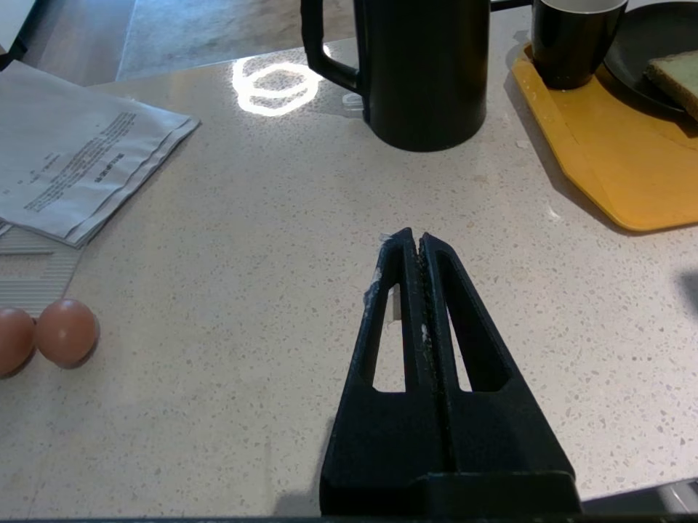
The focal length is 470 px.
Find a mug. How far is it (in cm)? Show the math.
Position in the image: (574, 22)
Endpoints: (532, 44), (610, 44)
Size in pixels = 610 - 532 = 78 px
True size ≈ 7.9 cm
Distance from the camera = focal length · true size / size in pixels = 470 · 7.9 / 78 = 47.6 cm
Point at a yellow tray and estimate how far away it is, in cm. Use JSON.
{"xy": [667, 173], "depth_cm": 46.1}
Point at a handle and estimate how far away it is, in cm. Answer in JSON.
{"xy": [329, 67], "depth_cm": 50.8}
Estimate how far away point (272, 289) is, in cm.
44.5
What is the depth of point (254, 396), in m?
0.390
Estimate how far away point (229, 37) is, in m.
2.270
